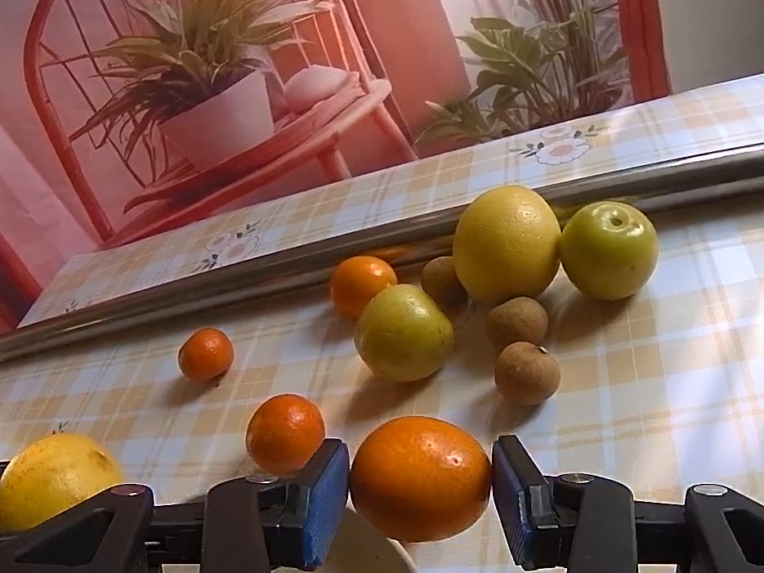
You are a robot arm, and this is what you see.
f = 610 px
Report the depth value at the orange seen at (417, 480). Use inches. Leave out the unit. 5.1
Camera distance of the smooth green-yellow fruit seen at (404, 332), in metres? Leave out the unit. 0.277
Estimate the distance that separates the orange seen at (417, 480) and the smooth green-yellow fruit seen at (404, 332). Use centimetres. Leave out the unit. 15.1
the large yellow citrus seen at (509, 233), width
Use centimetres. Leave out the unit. 5.1
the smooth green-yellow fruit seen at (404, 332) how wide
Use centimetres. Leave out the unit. 4.3
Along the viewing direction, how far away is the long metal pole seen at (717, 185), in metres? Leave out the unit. 0.297
